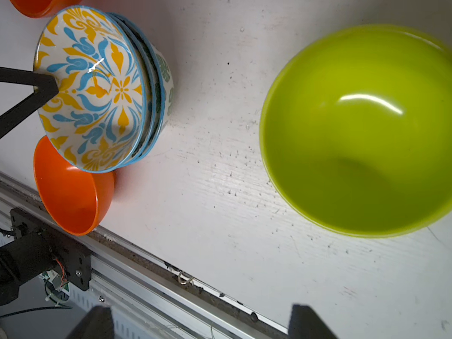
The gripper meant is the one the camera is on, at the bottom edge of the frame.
| claw alignment to the lime green bowl near column 375, row 128 | 4.6 inches to the right / 0.7 inches up. |
| sideways alignment to the yellow-floral bowl near column 97, row 115 | 3.8 inches to the left. |
| the orange bowl near column 74, row 192 left or right of hand | Left. |
